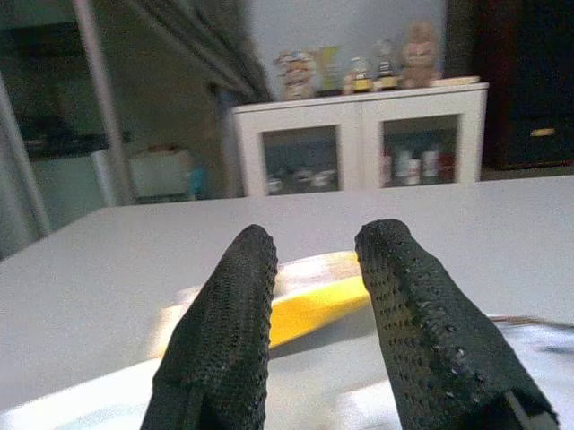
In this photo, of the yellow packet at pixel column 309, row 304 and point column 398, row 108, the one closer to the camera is the yellow packet at pixel column 309, row 304.
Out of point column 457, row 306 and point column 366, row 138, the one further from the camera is point column 366, row 138.
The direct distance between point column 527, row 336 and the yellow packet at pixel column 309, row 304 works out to 6.4 in.
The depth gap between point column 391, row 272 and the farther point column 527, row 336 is 7.5 in.
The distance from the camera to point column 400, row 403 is 2.8 in.
